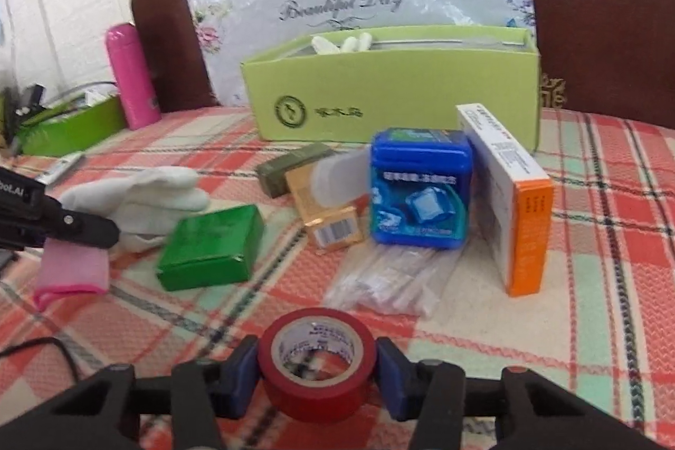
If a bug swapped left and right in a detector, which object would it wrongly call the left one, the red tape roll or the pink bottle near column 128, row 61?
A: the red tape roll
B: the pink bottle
A
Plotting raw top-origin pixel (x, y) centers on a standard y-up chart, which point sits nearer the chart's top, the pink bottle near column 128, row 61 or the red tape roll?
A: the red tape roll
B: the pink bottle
A
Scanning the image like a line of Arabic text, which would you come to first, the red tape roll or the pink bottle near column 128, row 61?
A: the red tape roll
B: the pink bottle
A
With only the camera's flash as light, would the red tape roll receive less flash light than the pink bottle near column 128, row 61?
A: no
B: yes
A
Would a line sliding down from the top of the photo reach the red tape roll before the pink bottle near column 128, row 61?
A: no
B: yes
A
